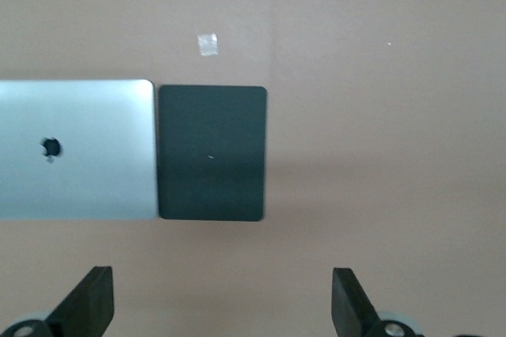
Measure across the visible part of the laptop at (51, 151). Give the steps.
True size ≈ 21.0 cm
Edge pixels: (51, 81), (52, 218)
Apparent size = sqrt((52 - 51)^2 + (218 - 81)^2) = 137 px
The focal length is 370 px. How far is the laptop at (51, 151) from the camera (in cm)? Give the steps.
Depth = focal length * true size / apparent size = 370 * 21.0 / 137 = 56.7 cm
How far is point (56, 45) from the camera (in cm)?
54.4
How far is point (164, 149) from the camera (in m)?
0.56
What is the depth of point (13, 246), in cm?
58.5
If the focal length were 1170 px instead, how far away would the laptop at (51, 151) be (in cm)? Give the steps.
Depth = focal length * true size / apparent size = 1170 * 21.0 / 137 = 179.3 cm
